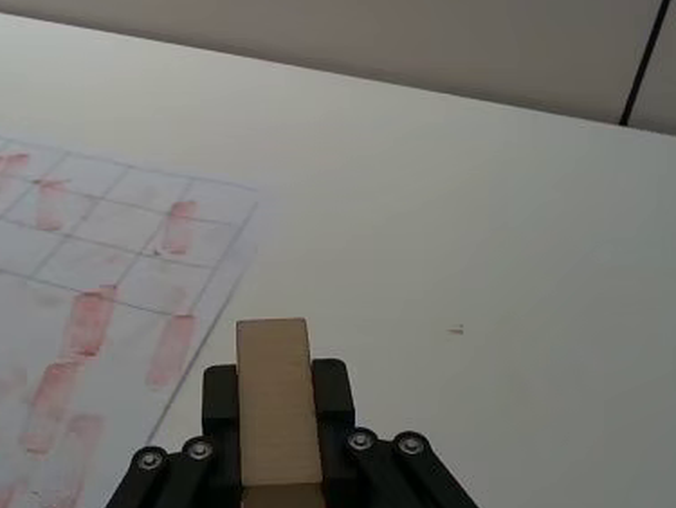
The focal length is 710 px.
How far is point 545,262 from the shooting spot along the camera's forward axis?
0.36 metres

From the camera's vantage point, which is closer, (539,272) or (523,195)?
(539,272)

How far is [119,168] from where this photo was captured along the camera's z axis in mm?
380

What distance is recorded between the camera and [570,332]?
1.059 feet

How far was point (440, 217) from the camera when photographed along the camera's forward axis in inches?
14.72

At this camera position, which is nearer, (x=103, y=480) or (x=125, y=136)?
(x=103, y=480)

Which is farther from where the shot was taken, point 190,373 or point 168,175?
point 168,175

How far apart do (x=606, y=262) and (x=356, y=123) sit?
16.2 centimetres

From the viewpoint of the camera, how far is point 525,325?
323 millimetres

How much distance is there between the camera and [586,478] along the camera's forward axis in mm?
268

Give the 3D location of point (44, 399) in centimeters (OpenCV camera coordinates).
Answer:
(-11.1, 5.5, 26.2)

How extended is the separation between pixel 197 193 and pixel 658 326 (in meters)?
0.23

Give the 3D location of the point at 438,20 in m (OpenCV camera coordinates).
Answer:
(0.064, -0.149, 0.451)

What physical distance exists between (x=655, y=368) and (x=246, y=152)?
9.00 inches

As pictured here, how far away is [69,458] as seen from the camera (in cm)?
24.5

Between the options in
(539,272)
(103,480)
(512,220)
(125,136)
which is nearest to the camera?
(103,480)

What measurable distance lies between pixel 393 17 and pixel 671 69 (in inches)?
6.60

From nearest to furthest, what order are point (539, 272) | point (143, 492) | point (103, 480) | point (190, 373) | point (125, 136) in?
point (143, 492), point (103, 480), point (190, 373), point (539, 272), point (125, 136)

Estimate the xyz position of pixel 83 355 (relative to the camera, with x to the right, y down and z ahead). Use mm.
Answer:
(-103, 41, 280)

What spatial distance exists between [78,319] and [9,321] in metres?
0.03

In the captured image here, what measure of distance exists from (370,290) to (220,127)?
0.507 ft

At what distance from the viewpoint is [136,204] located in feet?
1.17

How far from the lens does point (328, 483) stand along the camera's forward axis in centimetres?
14.8
